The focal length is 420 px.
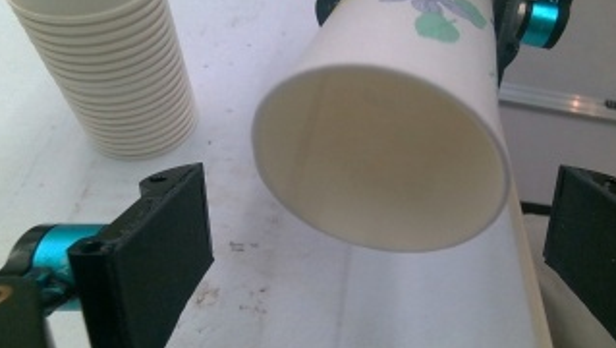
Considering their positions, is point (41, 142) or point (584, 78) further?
point (584, 78)

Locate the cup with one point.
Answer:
(385, 155)

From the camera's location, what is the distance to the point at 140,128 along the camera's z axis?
0.853ft

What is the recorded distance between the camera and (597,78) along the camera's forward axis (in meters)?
1.437

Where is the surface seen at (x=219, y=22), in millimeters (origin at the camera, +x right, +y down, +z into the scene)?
(-79, -136, 385)

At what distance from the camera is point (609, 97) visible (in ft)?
4.520

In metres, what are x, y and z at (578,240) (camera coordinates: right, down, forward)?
(0.060, 0.015, 0.089)

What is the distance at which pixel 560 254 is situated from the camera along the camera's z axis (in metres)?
0.095

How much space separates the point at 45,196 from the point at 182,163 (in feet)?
0.262

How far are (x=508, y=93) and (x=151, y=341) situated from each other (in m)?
1.525

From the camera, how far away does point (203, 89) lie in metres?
0.326

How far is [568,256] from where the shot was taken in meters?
0.092

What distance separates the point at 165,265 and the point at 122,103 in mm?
187

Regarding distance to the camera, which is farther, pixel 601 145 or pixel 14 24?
pixel 601 145

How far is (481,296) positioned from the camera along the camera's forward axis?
0.727 ft

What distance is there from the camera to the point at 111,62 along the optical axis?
0.223 meters

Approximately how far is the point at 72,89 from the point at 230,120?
100 millimetres
